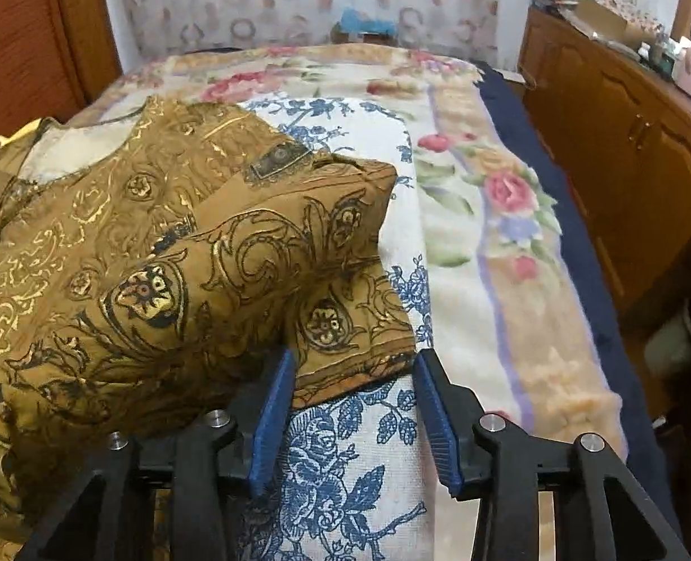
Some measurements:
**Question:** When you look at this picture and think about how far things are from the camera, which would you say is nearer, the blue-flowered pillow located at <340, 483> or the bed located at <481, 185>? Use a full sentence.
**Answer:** Measured from the camera, the closer of the blue-flowered pillow located at <340, 483> and the bed located at <481, 185> is the blue-flowered pillow.

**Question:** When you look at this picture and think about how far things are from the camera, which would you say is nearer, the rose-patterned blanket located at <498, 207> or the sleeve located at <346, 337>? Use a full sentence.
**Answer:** Measured from the camera, the closer of the rose-patterned blanket located at <498, 207> and the sleeve located at <346, 337> is the sleeve.

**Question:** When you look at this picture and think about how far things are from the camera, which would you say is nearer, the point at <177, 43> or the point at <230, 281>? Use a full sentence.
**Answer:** Measured from the camera, the closer of the point at <177, 43> and the point at <230, 281> is the point at <230, 281>.

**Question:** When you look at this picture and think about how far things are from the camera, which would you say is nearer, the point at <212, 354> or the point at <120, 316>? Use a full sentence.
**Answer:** Measured from the camera, the closer of the point at <212, 354> and the point at <120, 316> is the point at <120, 316>.

